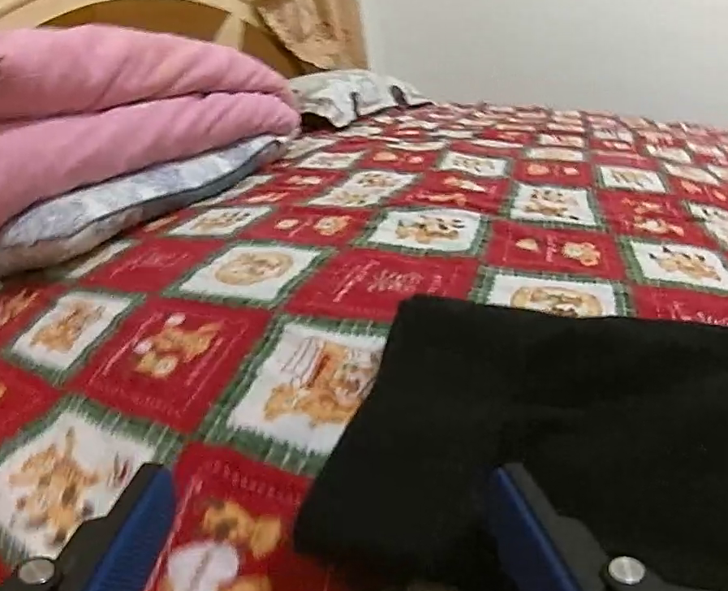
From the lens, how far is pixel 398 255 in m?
0.333

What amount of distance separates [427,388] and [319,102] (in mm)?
881

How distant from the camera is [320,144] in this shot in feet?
2.509

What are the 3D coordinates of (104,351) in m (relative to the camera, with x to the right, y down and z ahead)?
(-0.150, 0.031, 0.258)

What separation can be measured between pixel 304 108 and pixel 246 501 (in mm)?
911

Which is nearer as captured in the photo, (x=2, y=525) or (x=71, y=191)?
(x=2, y=525)

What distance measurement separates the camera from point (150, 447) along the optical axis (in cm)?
19.4

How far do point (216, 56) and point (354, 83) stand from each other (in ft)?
1.837

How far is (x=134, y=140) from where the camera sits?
44.9cm

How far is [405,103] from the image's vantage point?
4.159 ft

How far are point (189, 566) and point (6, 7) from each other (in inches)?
35.21

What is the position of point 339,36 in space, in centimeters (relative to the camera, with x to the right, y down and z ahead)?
(-6.8, -88.9, 153.8)

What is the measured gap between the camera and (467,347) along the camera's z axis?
194 millimetres

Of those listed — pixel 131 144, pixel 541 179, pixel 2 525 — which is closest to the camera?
pixel 2 525

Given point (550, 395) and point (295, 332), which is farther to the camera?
point (295, 332)

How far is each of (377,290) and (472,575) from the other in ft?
0.617

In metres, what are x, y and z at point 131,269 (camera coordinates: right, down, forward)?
(-0.179, -0.023, 0.355)

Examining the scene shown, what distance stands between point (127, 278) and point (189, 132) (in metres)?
0.250

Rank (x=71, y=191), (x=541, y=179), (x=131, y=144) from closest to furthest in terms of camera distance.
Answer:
(x=71, y=191), (x=131, y=144), (x=541, y=179)

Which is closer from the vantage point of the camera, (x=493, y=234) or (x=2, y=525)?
(x=2, y=525)

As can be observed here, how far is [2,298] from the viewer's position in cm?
35.5

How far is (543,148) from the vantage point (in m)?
0.678

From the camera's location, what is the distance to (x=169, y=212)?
0.503 m
